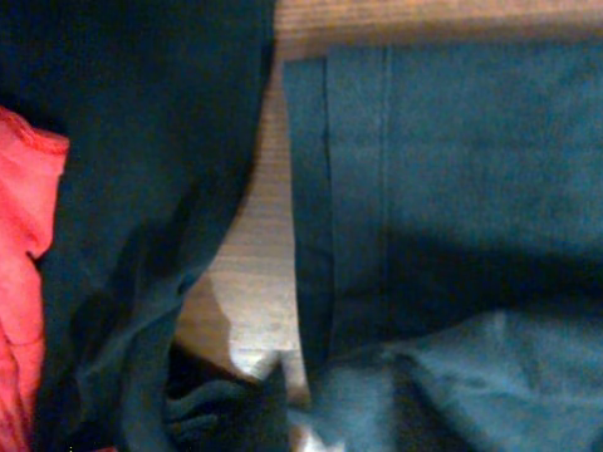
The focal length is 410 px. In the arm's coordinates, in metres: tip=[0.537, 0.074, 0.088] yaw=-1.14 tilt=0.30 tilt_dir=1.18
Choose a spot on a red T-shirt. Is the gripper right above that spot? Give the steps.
Red T-shirt: pixel (3, 157)
Going straight down, the gripper lands at: (381, 257)
Gap right in the picture ≈ -0.157 m
Gap up in the picture ≈ 0.040 m
Picture right, in the arm's axes = (cos(yaw), sin(yaw)) = (cos(-1.14), sin(-1.14)) = (0.418, -0.909)
Picture up, in the arm's axes = (-sin(yaw), cos(yaw)) = (0.909, 0.418)
Move = gap right * picture right + gap up * picture up = -0.157 * (0.418, -0.909) + 0.040 * (0.909, 0.418) = (-0.029, 0.159) m
Goal = tip + move = (0.537, 0.074) + (-0.029, 0.159) = (0.508, 0.233) m
Distance to move = sqrt((-0.029)^2 + 0.159^2) = 0.162 m
Lined up (within 0.02 m)? 0.162 >= 0.02, so no
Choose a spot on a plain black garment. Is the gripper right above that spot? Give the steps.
Plain black garment: pixel (519, 170)
Going straight down, the gripper lands at: (381, 257)
Gap right in the picture ≈ 0.053 m
Gap up in the picture ≈ 0.039 m
Picture right, in the arm's axes = (cos(yaw), sin(yaw)) = (cos(-1.14), sin(-1.14)) = (0.418, -0.909)
Picture up, in the arm's axes = (-sin(yaw), cos(yaw)) = (0.909, 0.418)
Move = gap right * picture right + gap up * picture up = 0.053 * (0.418, -0.909) + 0.039 * (0.909, 0.418) = (0.058, -0.032) m
Goal = tip + move = (0.537, 0.074) + (0.058, -0.032) = (0.595, 0.042) m
Distance to move = sqrt(0.058^2 + (-0.032)^2) = 0.066 m
Lined up (within 0.02 m)? 0.066 >= 0.02, so no
